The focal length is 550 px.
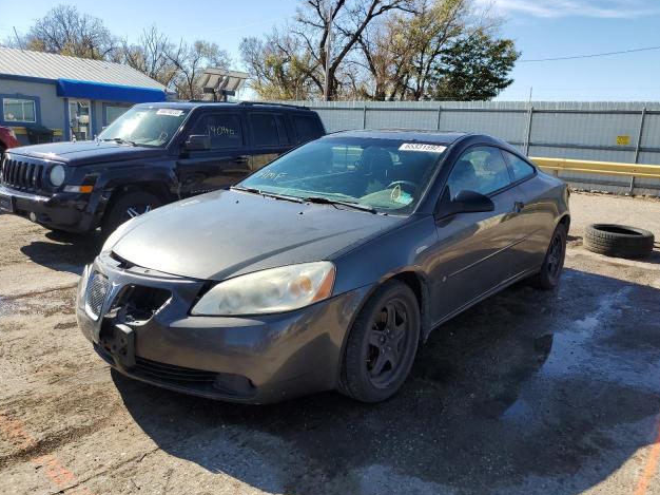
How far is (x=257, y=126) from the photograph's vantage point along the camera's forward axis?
7.76 m

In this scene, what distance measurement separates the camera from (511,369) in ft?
12.4

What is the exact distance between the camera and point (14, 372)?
133 inches

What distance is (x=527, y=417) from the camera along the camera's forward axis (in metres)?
3.14

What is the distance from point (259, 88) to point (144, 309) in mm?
43835

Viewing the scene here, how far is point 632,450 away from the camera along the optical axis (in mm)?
2886

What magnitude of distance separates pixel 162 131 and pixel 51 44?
60.1 m

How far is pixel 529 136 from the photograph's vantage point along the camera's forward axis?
16725 mm

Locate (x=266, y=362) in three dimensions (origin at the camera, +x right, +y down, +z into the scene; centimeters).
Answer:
(-30, 54, 262)

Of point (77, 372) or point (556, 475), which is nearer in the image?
point (556, 475)

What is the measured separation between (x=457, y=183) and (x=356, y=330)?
5.12 feet

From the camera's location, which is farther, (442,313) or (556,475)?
(442,313)

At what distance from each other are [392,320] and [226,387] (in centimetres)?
107

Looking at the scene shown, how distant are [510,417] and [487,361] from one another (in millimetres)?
786

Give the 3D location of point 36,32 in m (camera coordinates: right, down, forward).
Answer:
(-30.30, -22.20, 57.16)

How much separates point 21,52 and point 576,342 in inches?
1108

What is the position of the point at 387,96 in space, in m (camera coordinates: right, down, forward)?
(4.00, -10.49, 38.53)

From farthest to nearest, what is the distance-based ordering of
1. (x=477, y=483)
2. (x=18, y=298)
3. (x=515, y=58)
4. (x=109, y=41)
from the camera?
(x=109, y=41) > (x=515, y=58) > (x=18, y=298) > (x=477, y=483)

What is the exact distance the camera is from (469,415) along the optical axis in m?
3.13

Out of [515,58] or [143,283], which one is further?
[515,58]

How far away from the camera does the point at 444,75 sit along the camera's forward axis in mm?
36561

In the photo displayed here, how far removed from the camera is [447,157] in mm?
3955

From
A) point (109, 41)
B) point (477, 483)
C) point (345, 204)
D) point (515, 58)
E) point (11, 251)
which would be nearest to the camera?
point (477, 483)
